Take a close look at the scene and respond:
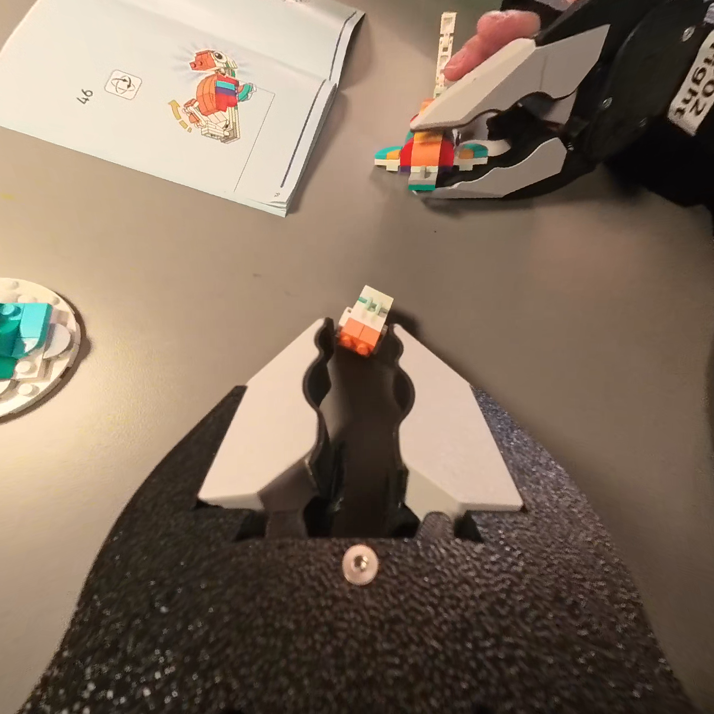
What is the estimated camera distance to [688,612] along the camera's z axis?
14.4 centimetres

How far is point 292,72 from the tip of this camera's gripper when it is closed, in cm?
18.9

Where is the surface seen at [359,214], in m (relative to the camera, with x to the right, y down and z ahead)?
(0.002, -0.089, 0.188)

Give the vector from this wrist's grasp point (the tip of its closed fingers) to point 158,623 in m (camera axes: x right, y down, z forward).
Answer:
(-0.029, 0.054, -0.109)

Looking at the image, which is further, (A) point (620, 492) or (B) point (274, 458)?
(A) point (620, 492)

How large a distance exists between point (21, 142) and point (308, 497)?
0.781 feet

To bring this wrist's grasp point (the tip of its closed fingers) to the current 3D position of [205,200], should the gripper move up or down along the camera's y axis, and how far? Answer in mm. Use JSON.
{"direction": "up", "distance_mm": 74}

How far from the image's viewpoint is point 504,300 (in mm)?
188

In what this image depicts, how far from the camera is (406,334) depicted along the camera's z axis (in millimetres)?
122

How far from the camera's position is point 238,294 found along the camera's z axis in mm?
155

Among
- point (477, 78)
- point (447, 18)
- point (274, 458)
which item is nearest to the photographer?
point (274, 458)

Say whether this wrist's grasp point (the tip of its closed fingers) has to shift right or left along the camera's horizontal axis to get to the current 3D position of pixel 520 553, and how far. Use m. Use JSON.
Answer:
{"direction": "right", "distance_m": 0.030}

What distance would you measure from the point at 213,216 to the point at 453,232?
14.8 centimetres

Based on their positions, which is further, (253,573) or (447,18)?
(447,18)

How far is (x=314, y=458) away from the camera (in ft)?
0.236

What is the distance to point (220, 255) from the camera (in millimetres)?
160

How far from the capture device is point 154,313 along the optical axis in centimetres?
14.3

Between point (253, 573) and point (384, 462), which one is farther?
point (384, 462)

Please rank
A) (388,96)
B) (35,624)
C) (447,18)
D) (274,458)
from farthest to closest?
(388,96)
(447,18)
(35,624)
(274,458)

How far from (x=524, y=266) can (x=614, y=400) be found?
99 mm

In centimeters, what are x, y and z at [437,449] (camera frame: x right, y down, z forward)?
(2.0, 2.3, 7.4)

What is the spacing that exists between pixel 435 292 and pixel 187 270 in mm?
137

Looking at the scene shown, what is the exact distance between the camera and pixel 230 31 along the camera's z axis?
0.684 ft

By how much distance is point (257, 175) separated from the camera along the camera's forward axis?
0.584 feet

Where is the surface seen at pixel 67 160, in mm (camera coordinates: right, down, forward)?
(-155, -105, 161)

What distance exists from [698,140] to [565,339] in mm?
130
